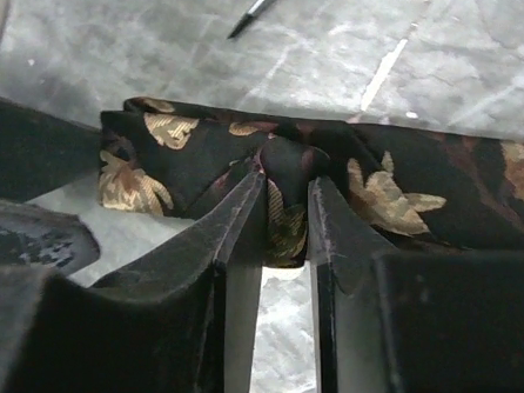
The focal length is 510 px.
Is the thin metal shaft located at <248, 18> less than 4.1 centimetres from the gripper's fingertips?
no
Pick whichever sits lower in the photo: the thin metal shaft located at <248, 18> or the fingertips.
the fingertips
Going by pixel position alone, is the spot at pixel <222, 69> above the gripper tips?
yes
